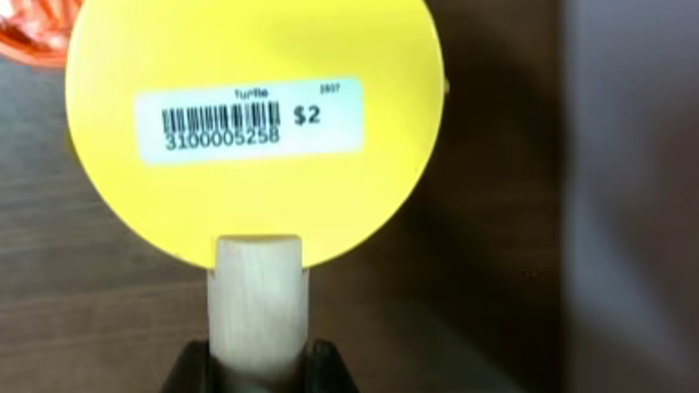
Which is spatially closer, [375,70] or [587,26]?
[375,70]

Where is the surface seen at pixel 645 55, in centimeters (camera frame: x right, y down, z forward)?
(7.8, -3.8, 16.8)

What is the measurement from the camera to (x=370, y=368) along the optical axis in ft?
0.596

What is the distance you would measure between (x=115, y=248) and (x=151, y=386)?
4.4 centimetres

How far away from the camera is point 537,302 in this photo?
0.183m

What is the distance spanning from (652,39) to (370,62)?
121mm

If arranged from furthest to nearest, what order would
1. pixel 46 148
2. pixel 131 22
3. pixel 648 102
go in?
pixel 648 102 > pixel 46 148 > pixel 131 22

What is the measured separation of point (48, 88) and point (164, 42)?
0.095 metres

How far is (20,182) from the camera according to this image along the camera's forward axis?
152 mm

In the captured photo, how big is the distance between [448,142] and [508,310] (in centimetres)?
5.4

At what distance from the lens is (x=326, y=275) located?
172 millimetres

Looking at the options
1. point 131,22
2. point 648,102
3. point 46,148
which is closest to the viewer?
point 131,22

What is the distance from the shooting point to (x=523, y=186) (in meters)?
0.174

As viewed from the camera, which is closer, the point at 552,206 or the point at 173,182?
the point at 173,182

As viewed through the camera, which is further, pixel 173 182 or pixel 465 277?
pixel 465 277

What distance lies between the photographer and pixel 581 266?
0.182 metres

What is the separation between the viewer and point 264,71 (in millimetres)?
75

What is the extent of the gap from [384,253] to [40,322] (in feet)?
0.333

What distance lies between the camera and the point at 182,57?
7.3cm

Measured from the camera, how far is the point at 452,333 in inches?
7.18

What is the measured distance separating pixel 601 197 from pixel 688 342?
55mm

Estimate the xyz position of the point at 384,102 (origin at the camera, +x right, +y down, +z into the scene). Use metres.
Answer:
(0.004, -0.012, 0.079)

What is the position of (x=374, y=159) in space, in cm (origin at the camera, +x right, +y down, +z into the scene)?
(0.3, -0.5, 8.1)
